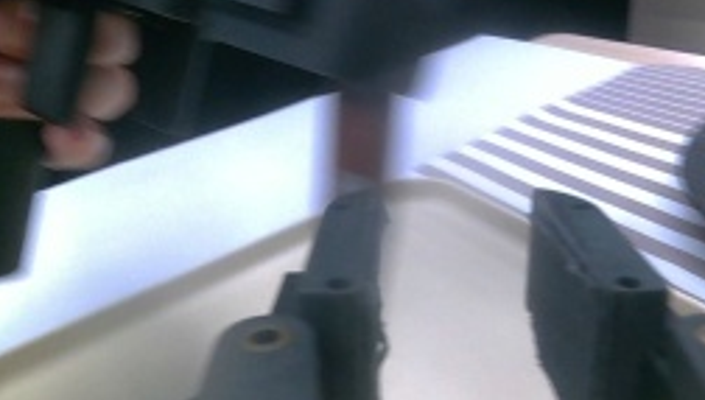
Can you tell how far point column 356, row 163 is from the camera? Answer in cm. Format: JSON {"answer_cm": 12.2}
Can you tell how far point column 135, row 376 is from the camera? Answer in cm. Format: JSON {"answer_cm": 25.3}
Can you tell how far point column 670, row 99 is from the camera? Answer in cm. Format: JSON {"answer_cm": 39.5}
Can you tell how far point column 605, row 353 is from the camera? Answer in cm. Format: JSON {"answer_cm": 6.8}
